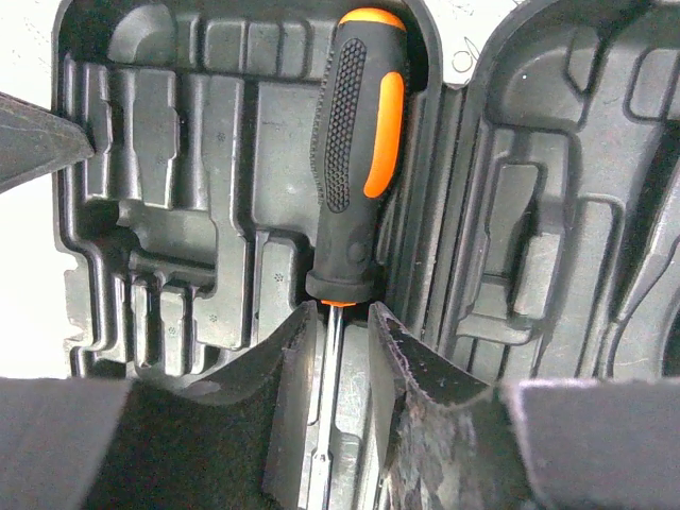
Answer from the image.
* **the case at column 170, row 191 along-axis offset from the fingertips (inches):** 1.7
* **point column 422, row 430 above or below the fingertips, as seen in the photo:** below
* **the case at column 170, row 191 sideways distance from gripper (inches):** left: 2.7
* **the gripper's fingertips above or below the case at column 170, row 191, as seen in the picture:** below
